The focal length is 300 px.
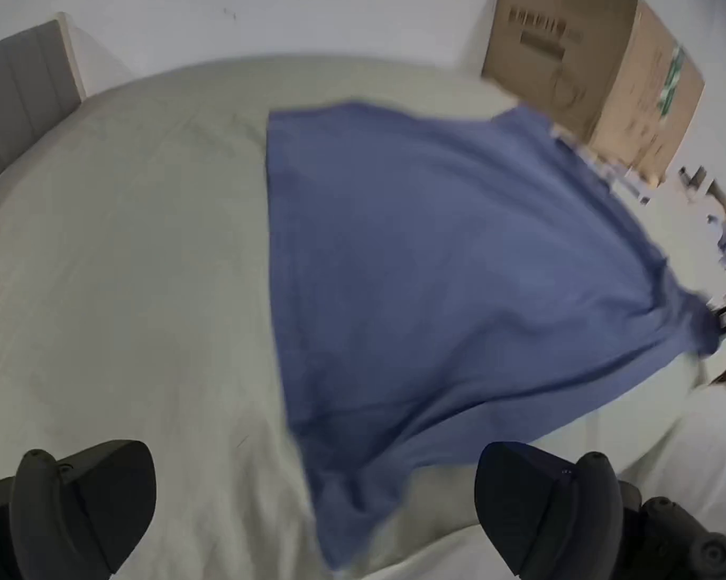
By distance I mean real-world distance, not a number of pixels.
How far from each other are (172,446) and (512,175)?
45.6cm

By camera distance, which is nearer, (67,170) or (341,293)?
(341,293)

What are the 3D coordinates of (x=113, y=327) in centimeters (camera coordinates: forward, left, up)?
(16.7, 18.1, -2.7)

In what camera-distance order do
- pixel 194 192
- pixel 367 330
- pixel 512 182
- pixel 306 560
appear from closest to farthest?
pixel 306 560
pixel 367 330
pixel 194 192
pixel 512 182

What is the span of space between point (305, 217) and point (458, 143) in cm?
26.0

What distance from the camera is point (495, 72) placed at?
87.8cm

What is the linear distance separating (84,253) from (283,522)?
0.947 ft

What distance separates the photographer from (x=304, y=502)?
131 mm

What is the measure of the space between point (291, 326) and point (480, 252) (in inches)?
6.88

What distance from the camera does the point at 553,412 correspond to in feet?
0.58

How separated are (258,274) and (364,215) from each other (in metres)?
0.11

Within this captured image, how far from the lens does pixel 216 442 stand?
0.458ft

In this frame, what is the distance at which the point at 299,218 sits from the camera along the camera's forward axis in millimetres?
254

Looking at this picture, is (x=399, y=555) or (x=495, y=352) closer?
(x=399, y=555)

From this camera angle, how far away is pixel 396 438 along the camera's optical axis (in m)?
0.16

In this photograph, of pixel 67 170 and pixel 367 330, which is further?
pixel 67 170

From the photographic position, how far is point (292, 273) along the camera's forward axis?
0.21 m

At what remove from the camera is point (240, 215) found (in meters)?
0.25

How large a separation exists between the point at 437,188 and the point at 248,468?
0.30 metres

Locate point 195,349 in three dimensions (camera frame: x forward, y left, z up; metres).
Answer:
(0.171, 0.107, -0.039)

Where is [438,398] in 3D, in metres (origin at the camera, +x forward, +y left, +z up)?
(0.176, -0.048, -0.066)

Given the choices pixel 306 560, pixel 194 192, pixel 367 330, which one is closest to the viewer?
pixel 306 560

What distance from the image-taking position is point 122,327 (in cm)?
16.9
